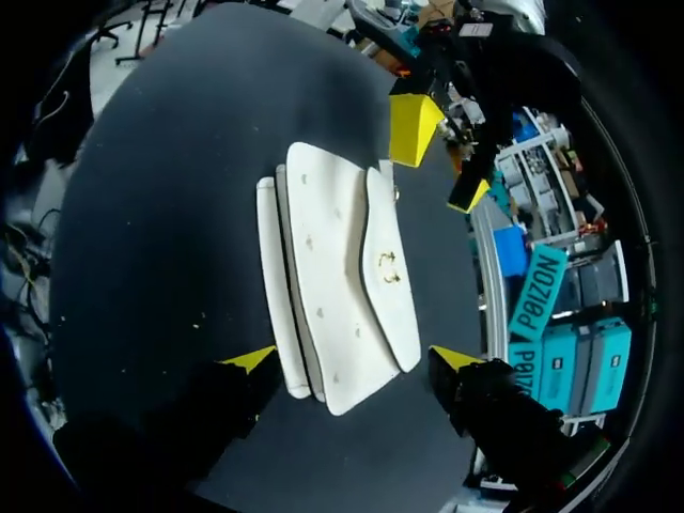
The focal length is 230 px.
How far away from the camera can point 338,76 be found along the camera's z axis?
11.92 inches

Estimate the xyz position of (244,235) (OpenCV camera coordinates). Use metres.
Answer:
(-0.091, -0.025, 0.170)

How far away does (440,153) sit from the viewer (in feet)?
1.71

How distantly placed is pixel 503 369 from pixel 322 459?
8.08 inches

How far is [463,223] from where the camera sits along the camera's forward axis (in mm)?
506

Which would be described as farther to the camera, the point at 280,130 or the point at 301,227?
the point at 280,130

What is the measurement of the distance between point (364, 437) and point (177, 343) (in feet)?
0.70

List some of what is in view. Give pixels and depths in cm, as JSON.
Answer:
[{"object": "bag", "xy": [331, 277], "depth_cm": 15.4}]

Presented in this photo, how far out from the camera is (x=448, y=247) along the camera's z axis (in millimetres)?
411

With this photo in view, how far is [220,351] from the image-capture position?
0.14 m

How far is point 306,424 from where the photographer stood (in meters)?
0.17

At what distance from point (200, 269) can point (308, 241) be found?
0.09m

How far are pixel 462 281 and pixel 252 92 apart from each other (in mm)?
481

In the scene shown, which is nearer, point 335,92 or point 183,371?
point 183,371

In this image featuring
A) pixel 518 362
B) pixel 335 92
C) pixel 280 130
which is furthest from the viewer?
pixel 518 362

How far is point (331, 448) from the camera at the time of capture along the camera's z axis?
0.578 ft

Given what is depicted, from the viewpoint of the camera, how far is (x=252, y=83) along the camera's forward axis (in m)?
0.19

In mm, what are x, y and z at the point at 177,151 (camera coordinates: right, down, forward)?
(-154, -100, 133)
